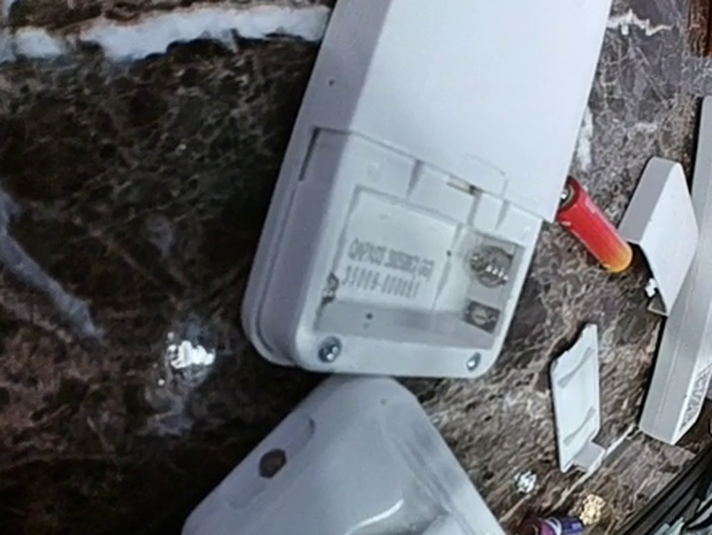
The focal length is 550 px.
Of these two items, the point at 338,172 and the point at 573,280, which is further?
the point at 573,280

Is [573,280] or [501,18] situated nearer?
[501,18]

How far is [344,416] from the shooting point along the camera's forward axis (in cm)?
8.7

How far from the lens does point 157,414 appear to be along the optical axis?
8.2 centimetres

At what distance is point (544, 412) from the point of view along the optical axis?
16.0 cm

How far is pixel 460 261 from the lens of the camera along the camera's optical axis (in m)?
0.093

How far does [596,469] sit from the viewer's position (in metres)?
0.208

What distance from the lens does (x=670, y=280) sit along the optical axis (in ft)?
0.580

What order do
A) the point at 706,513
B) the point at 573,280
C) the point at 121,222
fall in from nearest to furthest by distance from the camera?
the point at 121,222
the point at 573,280
the point at 706,513

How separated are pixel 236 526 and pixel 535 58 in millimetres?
93

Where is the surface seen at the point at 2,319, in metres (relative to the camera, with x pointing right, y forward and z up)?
(-0.047, 0.064, -0.006)

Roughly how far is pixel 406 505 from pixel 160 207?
0.067 meters

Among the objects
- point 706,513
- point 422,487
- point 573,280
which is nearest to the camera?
point 422,487

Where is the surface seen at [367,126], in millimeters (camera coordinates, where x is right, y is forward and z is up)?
(1, 73, 19)

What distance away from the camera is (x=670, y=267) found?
0.173m

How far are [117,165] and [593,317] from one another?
145 millimetres

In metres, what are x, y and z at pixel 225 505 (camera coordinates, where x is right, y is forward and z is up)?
(-0.022, 0.083, -0.039)

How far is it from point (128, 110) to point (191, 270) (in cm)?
2.5

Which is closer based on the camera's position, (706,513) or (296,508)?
(296,508)

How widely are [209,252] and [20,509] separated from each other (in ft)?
0.168

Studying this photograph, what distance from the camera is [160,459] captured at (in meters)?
0.084

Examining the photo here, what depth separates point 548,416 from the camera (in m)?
0.162

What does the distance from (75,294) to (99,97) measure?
2.7cm
